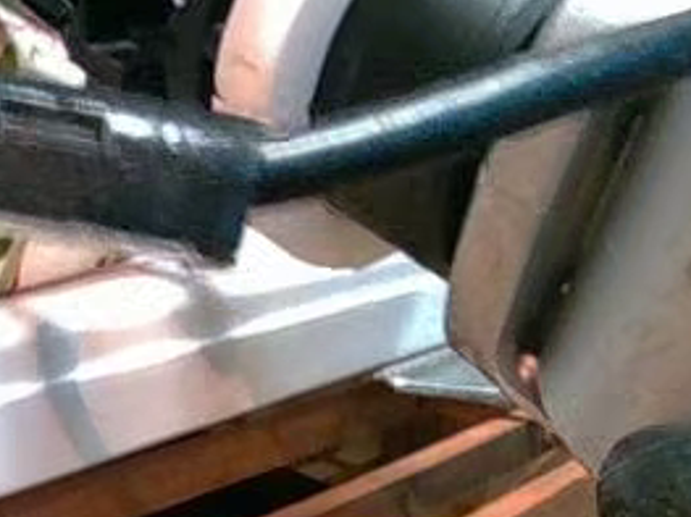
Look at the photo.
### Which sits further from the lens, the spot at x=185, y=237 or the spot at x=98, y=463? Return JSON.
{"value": "spot at x=98, y=463"}

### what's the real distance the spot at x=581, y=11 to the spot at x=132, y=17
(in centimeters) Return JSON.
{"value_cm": 6.2}

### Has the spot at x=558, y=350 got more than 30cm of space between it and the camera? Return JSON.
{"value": false}

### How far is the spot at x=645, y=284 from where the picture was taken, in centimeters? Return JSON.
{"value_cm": 10.9}

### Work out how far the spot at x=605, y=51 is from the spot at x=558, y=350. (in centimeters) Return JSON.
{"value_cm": 3.7}

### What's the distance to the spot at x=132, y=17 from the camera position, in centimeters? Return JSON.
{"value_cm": 14.7}

